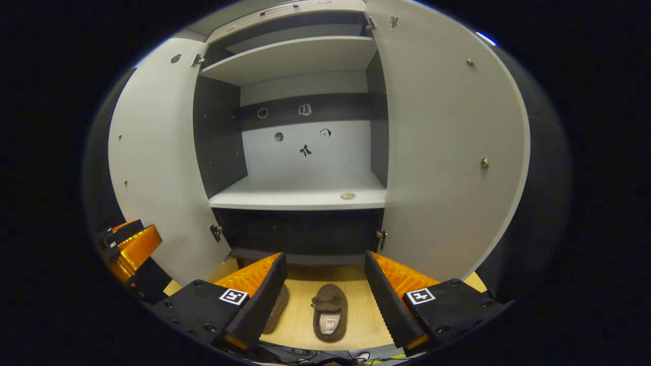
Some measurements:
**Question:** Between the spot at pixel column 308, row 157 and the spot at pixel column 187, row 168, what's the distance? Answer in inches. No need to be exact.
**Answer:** 16

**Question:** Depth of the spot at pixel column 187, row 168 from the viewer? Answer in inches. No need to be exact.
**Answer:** 11

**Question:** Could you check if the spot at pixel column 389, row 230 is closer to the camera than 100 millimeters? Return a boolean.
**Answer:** false

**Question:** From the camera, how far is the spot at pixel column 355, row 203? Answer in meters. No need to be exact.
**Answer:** 0.32

